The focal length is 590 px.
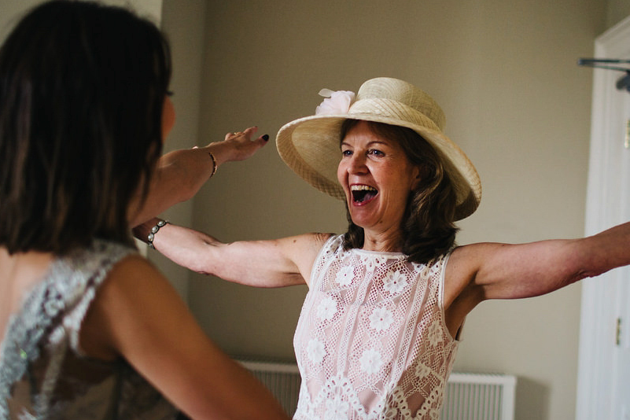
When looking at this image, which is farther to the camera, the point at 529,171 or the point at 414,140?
the point at 529,171

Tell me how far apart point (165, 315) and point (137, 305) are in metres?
0.03

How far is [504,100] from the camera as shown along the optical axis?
279cm

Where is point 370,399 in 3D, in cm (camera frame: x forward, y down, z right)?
(127, 40, 12)

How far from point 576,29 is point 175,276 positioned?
7.29 ft

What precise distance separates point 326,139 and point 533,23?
1.65 m

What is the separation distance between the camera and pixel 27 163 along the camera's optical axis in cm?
70

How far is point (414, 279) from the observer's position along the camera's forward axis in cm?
134

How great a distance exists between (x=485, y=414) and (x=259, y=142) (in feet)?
6.09

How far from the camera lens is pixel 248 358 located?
2.95 metres

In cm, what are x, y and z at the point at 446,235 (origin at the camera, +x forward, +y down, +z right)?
(141, 6, 32)

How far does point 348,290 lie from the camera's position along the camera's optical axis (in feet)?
4.53

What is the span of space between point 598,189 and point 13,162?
101 inches

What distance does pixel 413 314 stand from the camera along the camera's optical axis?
4.27 ft

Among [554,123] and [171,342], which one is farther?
[554,123]

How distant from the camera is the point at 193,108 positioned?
284cm

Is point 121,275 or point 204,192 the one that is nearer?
point 121,275

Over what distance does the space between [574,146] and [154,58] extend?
97.2 inches

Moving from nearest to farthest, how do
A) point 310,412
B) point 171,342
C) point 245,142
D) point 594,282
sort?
point 171,342, point 310,412, point 245,142, point 594,282

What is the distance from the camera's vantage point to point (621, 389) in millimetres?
2445

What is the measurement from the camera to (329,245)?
1501 mm

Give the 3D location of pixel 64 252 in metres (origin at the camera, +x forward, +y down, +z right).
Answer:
(0.73, 0.05, -0.29)

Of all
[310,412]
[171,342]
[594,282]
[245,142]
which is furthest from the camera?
[594,282]
